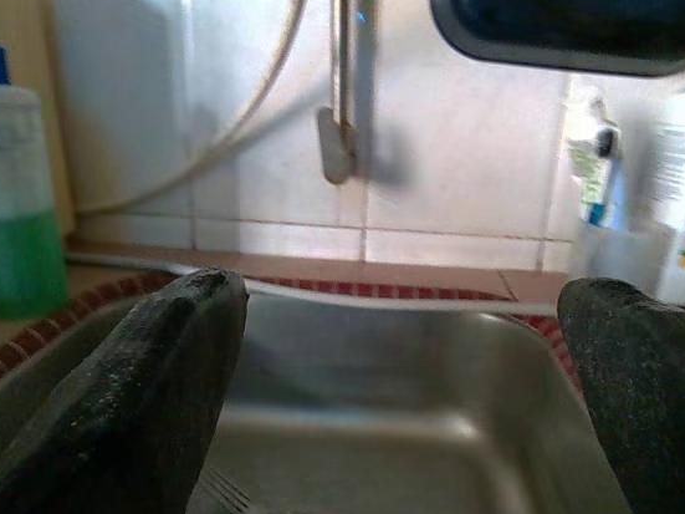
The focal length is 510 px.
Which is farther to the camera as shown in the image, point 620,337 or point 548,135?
point 548,135

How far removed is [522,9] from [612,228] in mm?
203

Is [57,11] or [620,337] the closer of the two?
[620,337]

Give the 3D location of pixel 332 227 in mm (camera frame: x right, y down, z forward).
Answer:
(-11, -32, 540)

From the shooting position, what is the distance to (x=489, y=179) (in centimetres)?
51.0

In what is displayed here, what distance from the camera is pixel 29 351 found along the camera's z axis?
0.365m

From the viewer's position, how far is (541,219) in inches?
20.41

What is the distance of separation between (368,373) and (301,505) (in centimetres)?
13.1

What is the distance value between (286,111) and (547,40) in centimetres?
25.4

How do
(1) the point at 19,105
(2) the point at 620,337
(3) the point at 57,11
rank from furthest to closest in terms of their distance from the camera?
(3) the point at 57,11, (1) the point at 19,105, (2) the point at 620,337

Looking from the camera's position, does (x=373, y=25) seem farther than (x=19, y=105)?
Yes

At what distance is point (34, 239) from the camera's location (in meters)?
0.382

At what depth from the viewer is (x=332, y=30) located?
1.488 ft

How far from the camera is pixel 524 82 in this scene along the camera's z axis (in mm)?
480

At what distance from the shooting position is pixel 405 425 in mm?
495

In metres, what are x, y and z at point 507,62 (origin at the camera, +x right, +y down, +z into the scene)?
(0.159, -0.187, 0.473)

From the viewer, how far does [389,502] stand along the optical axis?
1.418 ft

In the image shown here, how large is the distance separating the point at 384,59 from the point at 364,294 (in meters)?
0.229

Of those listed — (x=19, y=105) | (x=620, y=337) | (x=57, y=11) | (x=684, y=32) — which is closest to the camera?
(x=620, y=337)

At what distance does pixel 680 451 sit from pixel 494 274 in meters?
0.470

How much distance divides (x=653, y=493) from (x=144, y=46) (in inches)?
21.58

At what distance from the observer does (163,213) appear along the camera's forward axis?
0.550 metres

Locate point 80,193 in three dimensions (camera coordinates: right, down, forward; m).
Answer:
(-0.283, -0.069, 0.546)
